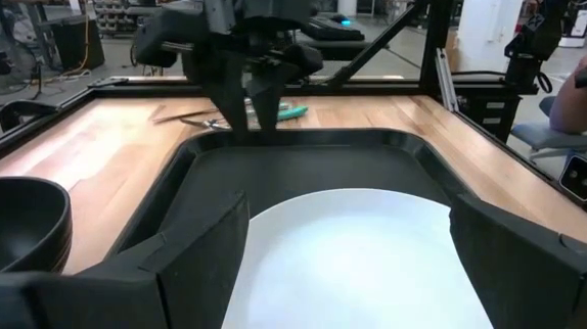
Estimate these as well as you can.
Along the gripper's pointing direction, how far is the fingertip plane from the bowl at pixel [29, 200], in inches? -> about 6.1 inches
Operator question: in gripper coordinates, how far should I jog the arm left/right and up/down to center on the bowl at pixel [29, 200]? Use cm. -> left by 26.4 centimeters / down by 8.4 centimeters
